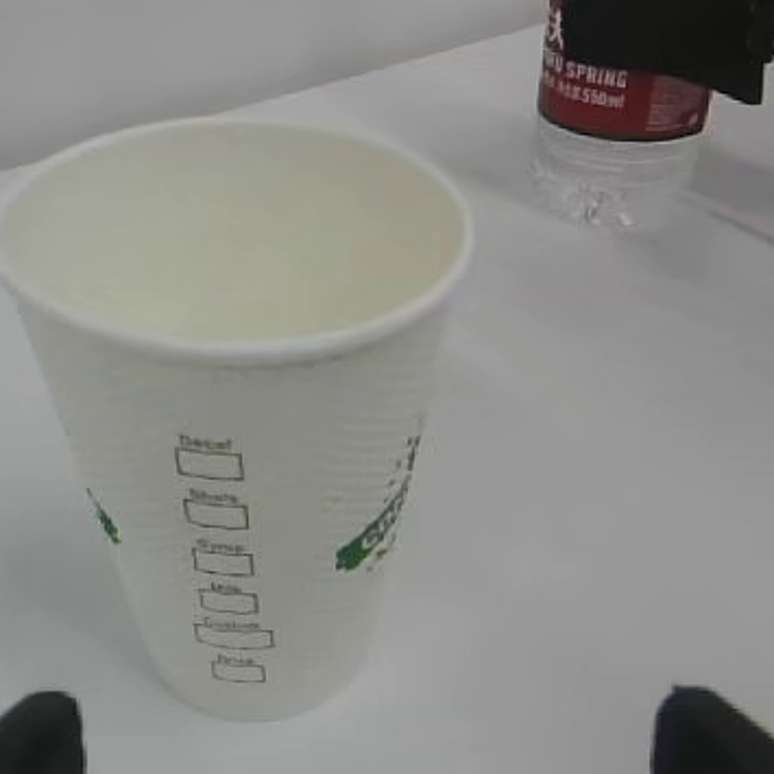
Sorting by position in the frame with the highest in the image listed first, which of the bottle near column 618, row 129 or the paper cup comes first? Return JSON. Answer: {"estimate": "the bottle"}
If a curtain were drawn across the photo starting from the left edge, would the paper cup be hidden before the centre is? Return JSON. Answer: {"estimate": "yes"}
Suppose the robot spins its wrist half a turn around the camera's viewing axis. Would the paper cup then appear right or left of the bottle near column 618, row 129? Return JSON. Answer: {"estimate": "right"}
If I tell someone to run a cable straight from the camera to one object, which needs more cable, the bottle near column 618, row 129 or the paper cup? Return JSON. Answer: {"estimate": "the bottle"}
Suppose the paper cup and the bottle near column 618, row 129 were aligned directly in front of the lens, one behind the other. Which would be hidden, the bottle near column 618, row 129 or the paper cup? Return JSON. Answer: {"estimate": "the bottle"}
